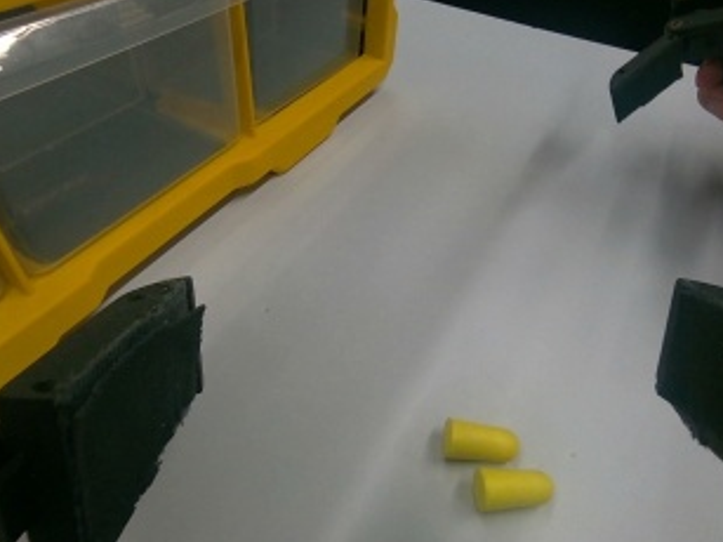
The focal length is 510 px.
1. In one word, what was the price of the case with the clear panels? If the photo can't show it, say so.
Unknown
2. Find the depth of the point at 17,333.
I'd say 6.7 inches.
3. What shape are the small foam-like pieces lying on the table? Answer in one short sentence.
They are short, tapered cylinders with one flat end and one rounded end.
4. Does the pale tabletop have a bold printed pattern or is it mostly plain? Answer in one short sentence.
The tabletop is mostly plain, with no bold printed pattern.
